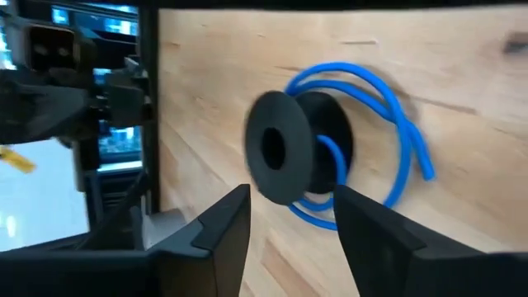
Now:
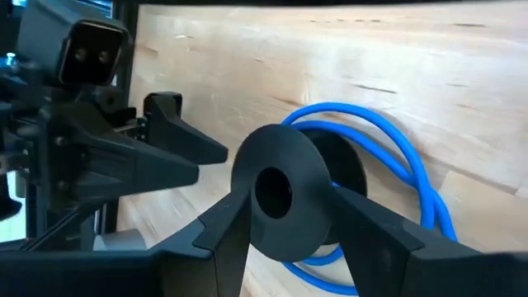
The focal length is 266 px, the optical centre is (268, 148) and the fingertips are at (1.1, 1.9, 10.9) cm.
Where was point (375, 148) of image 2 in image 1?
[362, 96]
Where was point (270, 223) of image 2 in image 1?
[273, 174]
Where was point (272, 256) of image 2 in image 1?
[276, 201]
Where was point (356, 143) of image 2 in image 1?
[347, 94]
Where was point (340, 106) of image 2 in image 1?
[328, 63]
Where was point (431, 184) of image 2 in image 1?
[408, 118]
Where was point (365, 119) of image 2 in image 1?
[350, 70]
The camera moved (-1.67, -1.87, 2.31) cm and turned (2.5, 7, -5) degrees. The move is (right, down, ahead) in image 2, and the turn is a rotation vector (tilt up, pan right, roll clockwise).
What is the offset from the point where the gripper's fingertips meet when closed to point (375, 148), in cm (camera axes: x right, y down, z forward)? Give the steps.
Match in image 1: (362, 96)
Lens distortion: small
Without the rotation = (362, 96) rotated by (-2.5, -7, 5) degrees = (330, 116)
Parallax in x = 330 − 375 = -45 px
Pixels from centre = 330 − 268 = 62 px
Depth = (focal length × move right − pixels from centre × move ahead) ÷ parallax = (266 × (-1.67) − 62 × 2.31) ÷ (-45) = (-444.22 − 143.22) ÷ (-45) = -587.44 ÷ (-45) = 13.1 cm
Right of the camera = (x − centre x) × depth ÷ focal length = (375 − 268) × 13.1 ÷ 266 = 5.3 cm
Down from the camera = (y − centre y) × depth ÷ focal length = (148 − 148) × 13.1 ÷ 266 = 0.0 cm
Offset = (right, down, depth) − fingertips = (5.3, 0.0, 13.1) − (1.1, 1.9, 10.9) = (4.2, -1.9, 2.2) cm
Between the fingers? no
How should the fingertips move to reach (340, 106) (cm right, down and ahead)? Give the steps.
Match in image 1: (328, 63)
Lens distortion: small
Without the rotation = (328, 63) rotated by (-2.5, -7, 5) degrees = (301, 81)
Parallax in x = 301 − 340 = -39 px
Pixels from centre = 301 − 268 = 33 px
Depth = (focal length × move right − pixels from centre × move ahead) ÷ parallax = (266 × (-1.67) − 33 × 2.31) ÷ (-39) = (-444.22 − 76.23) ÷ (-39) = -520.45 ÷ (-39) = 13.3 cm
Right of the camera = (x − centre x) × depth ÷ focal length = (340 − 268) × 13.3 ÷ 266 = 3.6 cm
Down from the camera = (y − centre y) × depth ÷ focal length = (106 − 148) × 13.3 ÷ 266 = -2.1 cm
Offset = (right, down, depth) − fingertips = (3.6, -2.1, 13.3) − (1.1, 1.9, 10.9) = (2.5, -4.0, 2.4) cm
Between the fingers? no
